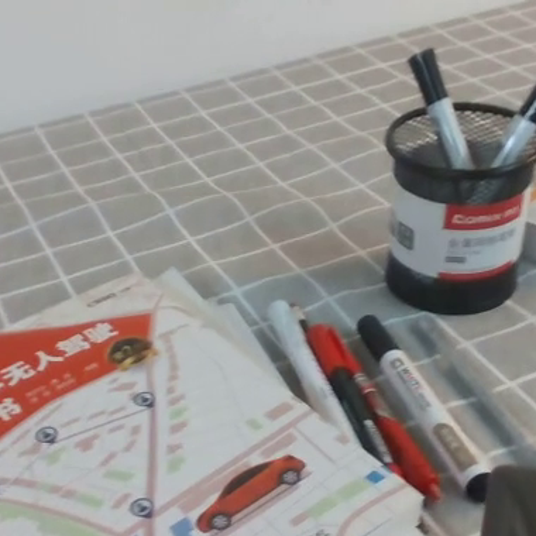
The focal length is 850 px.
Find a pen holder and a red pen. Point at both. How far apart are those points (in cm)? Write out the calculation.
Pen holder: at (459, 219), depth ≈ 47.3 cm
Red pen: at (421, 476), depth ≈ 40.6 cm
Offset across the image ≈ 13.7 cm
Depth offset = 47.3 - 40.6 = 6.7 cm
Straight-line distance = √(offset across the image² + depth offset²) = √(13.7² + 6.7²) = 15.3 cm
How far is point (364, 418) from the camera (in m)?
0.430
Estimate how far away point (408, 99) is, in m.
0.721
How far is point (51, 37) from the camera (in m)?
0.717
